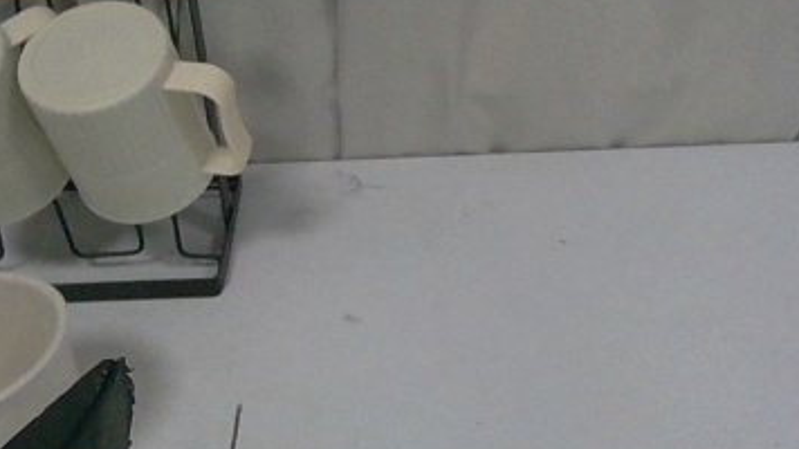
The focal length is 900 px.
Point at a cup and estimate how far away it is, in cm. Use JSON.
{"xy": [113, 97], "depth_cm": 42.1}
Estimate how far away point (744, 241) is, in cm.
56.4
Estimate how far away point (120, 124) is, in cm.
43.0
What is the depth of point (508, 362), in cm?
47.6
